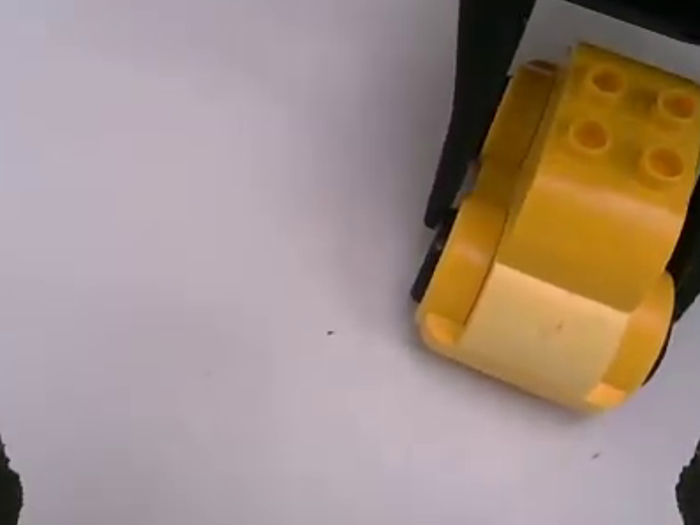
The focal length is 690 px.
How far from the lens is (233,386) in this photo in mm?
181

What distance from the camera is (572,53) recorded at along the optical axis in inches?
6.43

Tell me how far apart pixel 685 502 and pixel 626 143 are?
0.081 meters

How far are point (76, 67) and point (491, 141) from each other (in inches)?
5.22

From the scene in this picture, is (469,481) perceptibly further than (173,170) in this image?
No

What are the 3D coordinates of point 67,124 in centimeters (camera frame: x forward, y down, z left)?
(20.7, -4.2, 8.6)

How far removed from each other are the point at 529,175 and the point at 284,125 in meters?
0.086

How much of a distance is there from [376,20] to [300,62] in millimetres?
32

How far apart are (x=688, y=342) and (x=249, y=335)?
0.122 m

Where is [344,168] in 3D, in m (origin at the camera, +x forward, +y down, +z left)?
(0.207, -0.029, 0.002)

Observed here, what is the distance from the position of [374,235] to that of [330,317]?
0.092 feet

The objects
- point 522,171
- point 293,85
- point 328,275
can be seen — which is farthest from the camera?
point 293,85

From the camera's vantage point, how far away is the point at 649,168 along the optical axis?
144 millimetres

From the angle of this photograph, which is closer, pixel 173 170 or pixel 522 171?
pixel 522 171

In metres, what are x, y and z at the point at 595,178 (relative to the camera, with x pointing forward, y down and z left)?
(0.147, -0.018, -0.053)

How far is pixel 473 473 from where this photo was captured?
0.177 meters

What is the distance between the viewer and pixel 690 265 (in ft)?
0.539

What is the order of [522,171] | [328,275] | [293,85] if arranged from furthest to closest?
[293,85] > [328,275] > [522,171]

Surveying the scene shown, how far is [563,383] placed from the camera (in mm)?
164

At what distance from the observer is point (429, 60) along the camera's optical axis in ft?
0.737

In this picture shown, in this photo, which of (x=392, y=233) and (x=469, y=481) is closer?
(x=469, y=481)

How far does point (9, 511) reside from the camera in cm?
9.5

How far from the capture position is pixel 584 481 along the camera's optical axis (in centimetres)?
17.8
